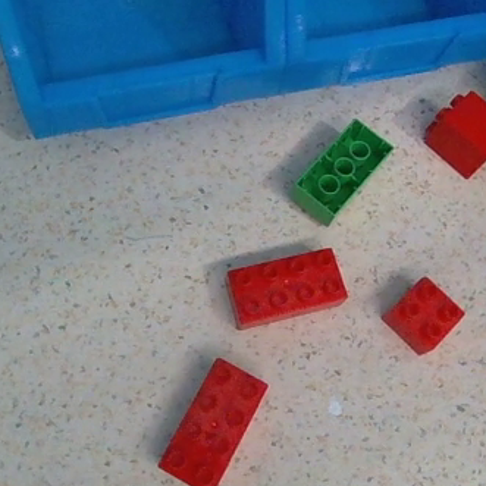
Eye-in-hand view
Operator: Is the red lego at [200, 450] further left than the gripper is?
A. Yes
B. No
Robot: A. Yes
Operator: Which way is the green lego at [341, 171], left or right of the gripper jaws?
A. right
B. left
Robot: A. right
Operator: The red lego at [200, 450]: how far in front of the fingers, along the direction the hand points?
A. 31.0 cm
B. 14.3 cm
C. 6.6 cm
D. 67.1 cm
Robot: B. 14.3 cm
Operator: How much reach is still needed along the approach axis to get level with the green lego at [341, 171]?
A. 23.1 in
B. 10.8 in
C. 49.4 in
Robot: B. 10.8 in
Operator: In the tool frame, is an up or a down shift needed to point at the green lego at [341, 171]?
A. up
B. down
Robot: B. down
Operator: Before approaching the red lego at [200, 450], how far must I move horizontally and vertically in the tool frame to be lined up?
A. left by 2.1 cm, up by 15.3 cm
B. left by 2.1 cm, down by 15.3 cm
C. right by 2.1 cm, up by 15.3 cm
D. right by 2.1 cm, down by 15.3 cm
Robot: B. left by 2.1 cm, down by 15.3 cm
